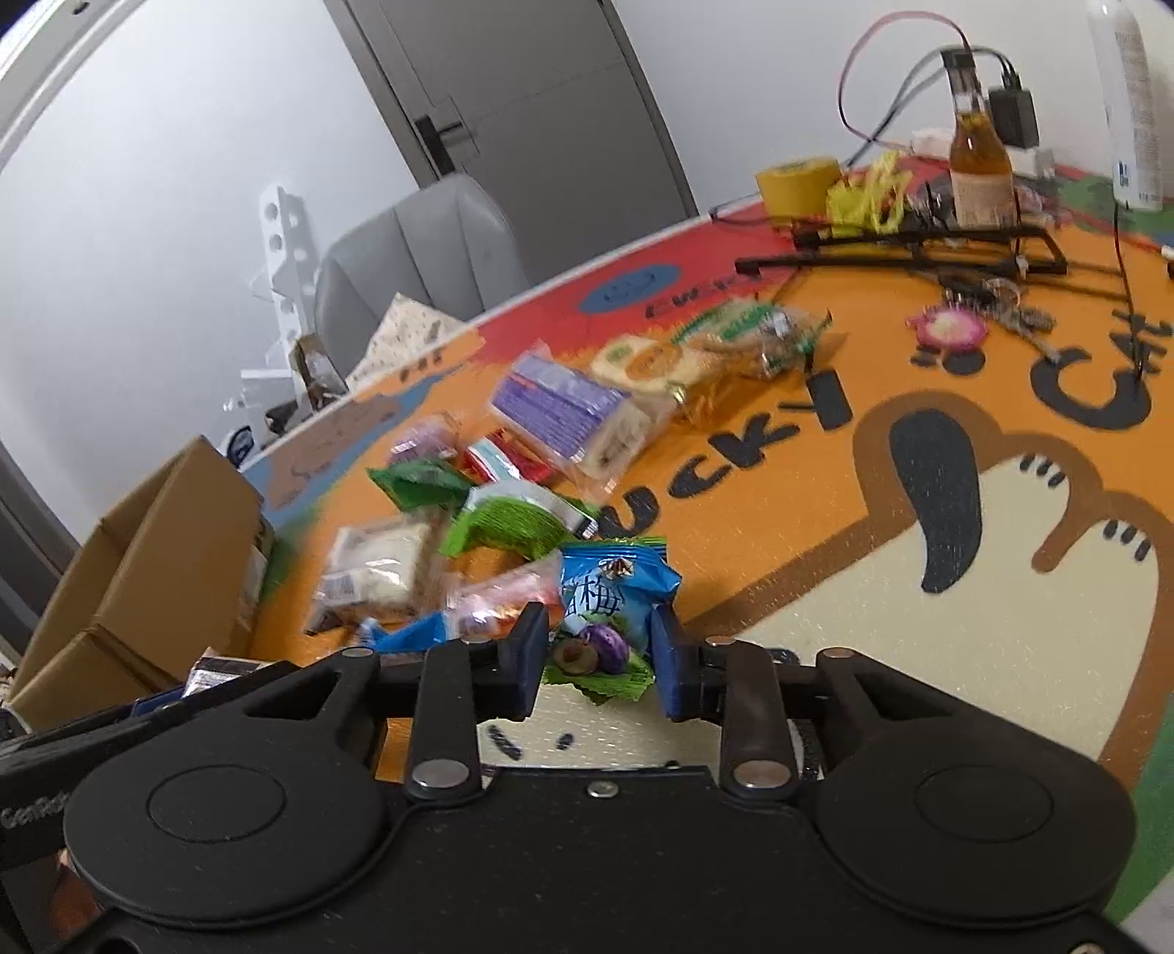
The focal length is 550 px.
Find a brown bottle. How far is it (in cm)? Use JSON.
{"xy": [980, 164], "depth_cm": 26.8}
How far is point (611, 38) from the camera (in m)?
1.469
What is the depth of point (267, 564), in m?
0.350
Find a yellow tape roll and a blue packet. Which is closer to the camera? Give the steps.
Yellow tape roll: at (792, 190), depth ≈ 40.8 cm
Blue packet: at (613, 581), depth ≈ 14.7 cm
Depths: 14.7 < 40.8
Answer: blue packet
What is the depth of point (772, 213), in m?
0.443
